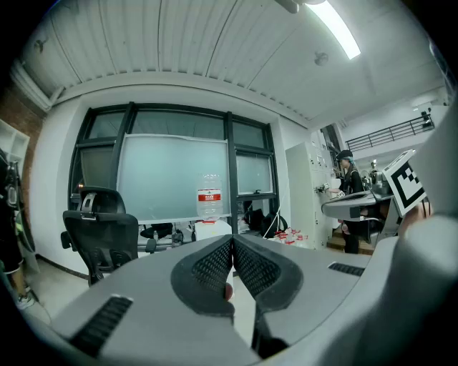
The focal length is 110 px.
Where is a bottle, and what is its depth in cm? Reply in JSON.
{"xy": [209, 186], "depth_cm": 88.5}
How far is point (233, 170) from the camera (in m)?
1.61
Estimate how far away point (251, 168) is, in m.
1.82
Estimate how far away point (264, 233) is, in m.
1.54
